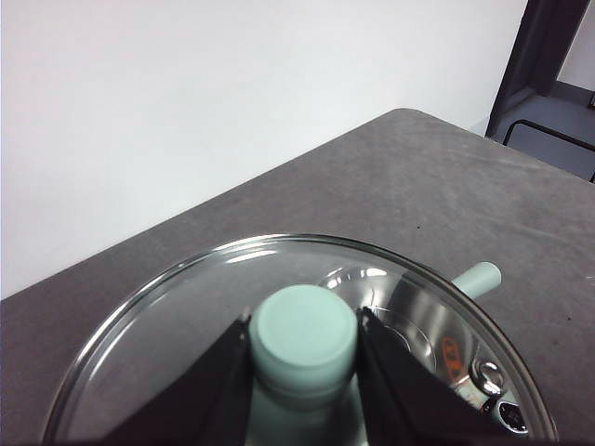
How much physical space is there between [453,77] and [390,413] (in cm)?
121.1

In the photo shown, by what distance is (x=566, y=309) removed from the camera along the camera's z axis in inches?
23.04

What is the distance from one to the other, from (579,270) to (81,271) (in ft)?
2.404

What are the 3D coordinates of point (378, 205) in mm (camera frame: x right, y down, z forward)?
(131, -31, 741)

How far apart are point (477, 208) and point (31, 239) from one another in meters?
0.689

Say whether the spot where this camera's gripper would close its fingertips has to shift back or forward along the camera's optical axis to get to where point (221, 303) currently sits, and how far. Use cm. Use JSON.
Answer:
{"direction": "forward", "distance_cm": 4.5}

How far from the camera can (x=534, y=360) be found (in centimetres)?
52.3

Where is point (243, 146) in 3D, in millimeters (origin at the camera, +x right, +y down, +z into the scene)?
(-106, -134, 731)

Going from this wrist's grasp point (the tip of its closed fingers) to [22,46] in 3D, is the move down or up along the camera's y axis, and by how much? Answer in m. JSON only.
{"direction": "up", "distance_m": 0.212}

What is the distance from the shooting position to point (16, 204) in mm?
512

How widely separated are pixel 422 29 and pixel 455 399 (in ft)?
3.280

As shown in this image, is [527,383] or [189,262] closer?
[527,383]

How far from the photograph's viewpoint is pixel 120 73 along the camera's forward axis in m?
0.522

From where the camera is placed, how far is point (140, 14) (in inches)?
19.78

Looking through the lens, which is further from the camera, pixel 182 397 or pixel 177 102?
pixel 177 102

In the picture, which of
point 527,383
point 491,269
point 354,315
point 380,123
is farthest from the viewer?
point 380,123

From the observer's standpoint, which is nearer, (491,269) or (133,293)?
(133,293)

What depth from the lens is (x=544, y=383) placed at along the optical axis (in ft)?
1.639

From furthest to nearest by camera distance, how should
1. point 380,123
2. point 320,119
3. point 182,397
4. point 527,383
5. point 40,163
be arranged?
point 380,123
point 320,119
point 40,163
point 527,383
point 182,397

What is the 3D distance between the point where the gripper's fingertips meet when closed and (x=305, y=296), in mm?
11

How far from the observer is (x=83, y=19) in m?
0.463

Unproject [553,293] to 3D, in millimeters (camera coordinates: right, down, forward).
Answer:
(356, 100, 607)

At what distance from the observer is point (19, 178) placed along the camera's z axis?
501 millimetres

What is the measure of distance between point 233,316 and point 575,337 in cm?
55.3

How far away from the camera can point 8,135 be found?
18.47 inches

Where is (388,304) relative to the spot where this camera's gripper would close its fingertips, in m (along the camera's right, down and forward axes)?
(0.032, 0.003, 0.045)

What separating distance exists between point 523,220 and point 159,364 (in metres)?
0.721
